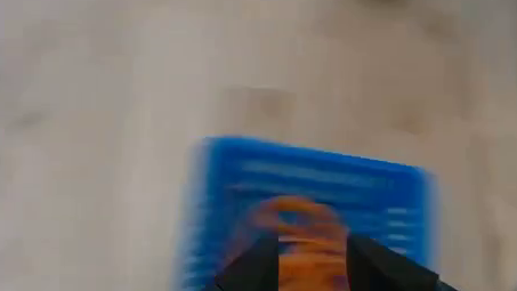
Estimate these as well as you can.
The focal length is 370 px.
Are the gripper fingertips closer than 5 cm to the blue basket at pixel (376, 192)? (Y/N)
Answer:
N
